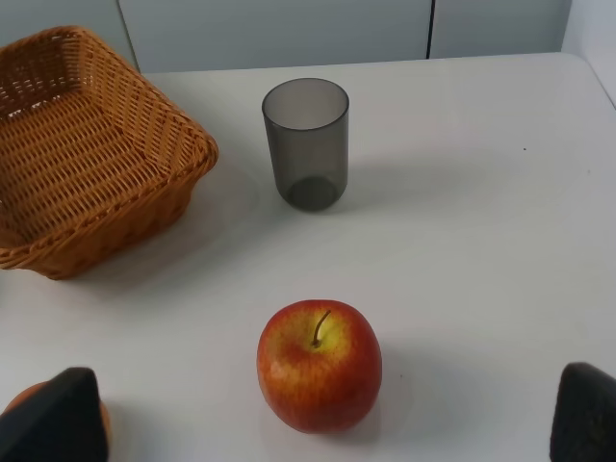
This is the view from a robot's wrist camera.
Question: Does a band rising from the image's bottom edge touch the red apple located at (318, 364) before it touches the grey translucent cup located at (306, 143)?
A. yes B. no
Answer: A

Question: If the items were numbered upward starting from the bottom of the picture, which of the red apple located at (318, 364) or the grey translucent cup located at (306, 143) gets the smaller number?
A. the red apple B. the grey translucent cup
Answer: A

